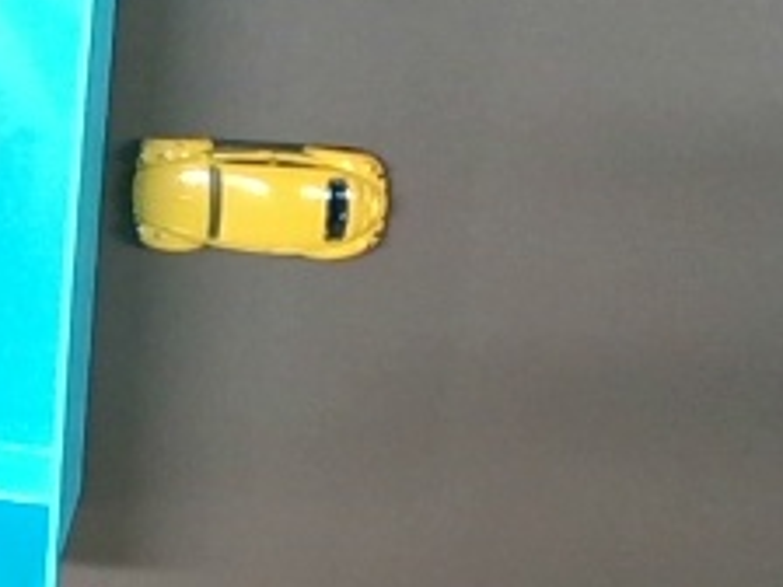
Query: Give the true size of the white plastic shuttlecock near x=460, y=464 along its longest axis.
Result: I can't find the white plastic shuttlecock in this picture.
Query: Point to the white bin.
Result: The camera can't see the white bin from here.
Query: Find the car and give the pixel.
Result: x=263, y=200
